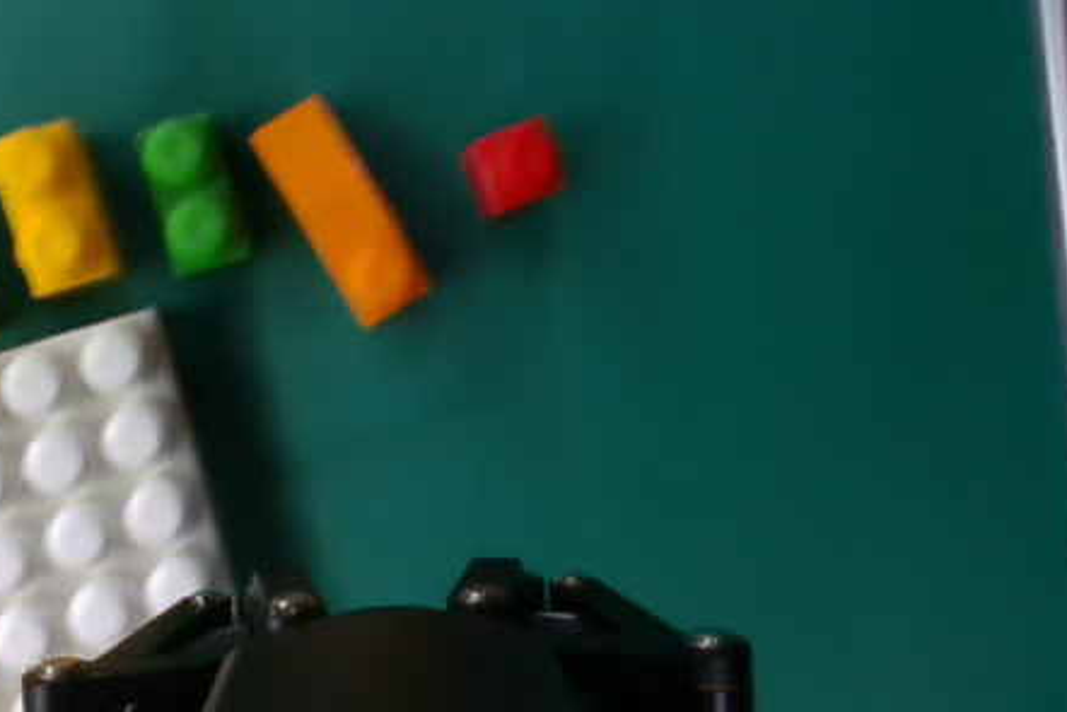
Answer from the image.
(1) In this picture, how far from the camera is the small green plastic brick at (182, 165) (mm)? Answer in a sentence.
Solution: From where the picture was taken, the small green plastic brick at (182, 165) is about 442 mm away.
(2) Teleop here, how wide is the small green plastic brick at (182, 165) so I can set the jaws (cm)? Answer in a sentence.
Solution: The real-world width of the small green plastic brick at (182, 165) is close to 3.2 cm.
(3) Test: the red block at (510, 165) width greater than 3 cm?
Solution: Yes
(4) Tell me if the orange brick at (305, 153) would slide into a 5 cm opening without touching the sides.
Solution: Yes
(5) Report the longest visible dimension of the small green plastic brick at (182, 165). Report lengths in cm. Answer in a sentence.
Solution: The actual length of the small green plastic brick at (182, 165) is close to 6.3 cm.
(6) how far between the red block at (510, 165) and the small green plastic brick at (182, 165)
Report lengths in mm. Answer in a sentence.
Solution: A straight line from the red block at (510, 165) to the small green plastic brick at (182, 165) would be 134 mm long.
